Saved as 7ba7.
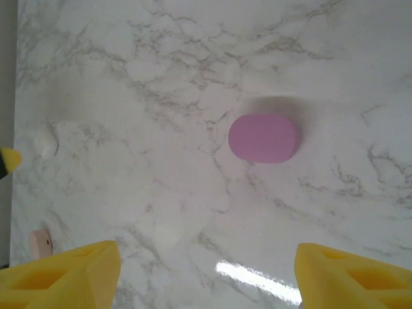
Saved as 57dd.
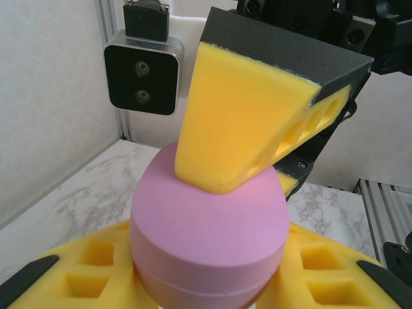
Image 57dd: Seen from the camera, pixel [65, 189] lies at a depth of 60 cm.
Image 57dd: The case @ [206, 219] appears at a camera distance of 6 cm.
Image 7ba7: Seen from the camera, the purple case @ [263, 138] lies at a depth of 21 cm.
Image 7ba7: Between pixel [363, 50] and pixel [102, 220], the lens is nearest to pixel [363, 50].
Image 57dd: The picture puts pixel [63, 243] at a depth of 47 cm.
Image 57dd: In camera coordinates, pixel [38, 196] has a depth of 59 cm.
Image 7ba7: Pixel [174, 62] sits 29 cm from the camera.
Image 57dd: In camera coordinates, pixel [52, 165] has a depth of 62 cm.
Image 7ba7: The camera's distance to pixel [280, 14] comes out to 22 cm.
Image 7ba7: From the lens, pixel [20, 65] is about 55 cm away.
